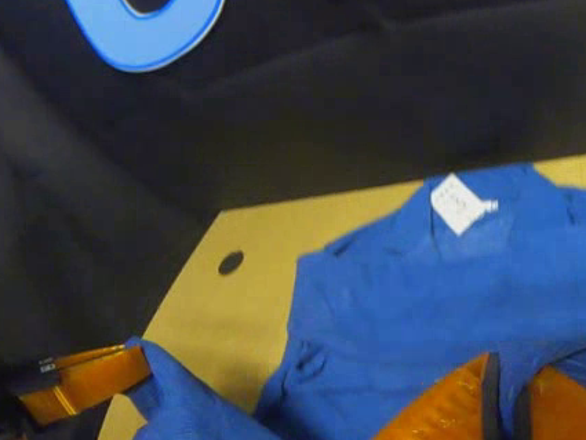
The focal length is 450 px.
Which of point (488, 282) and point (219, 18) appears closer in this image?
point (488, 282)

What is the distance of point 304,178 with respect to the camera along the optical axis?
0.70 meters

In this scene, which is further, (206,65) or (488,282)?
(206,65)

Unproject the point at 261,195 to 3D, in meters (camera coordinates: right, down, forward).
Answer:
(-0.058, -0.048, 0.794)

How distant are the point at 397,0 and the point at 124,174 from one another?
2.391 ft

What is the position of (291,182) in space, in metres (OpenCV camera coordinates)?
(-0.003, -0.067, 0.725)

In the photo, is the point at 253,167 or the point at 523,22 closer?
the point at 523,22

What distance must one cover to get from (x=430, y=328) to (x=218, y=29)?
458mm

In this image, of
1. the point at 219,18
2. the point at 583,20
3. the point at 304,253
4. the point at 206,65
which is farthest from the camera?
the point at 304,253

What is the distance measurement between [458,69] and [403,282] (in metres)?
0.27

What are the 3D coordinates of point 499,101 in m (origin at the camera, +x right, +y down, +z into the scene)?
(0.224, -0.152, 0.435)

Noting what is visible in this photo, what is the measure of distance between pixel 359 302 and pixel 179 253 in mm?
653

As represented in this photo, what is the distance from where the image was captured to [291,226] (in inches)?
28.78

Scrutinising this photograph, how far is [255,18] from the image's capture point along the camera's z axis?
1.563ft

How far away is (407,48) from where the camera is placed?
0.43m

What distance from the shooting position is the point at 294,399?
0.43m

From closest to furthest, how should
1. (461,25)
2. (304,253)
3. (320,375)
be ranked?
(461,25), (320,375), (304,253)

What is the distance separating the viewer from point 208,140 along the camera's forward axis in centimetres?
70.6

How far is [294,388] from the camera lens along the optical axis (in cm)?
43.9

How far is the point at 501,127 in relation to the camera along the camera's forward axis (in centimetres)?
46.8

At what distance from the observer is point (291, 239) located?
0.70 m

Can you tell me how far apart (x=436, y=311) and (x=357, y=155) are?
29.3cm

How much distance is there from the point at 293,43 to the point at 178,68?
200 mm
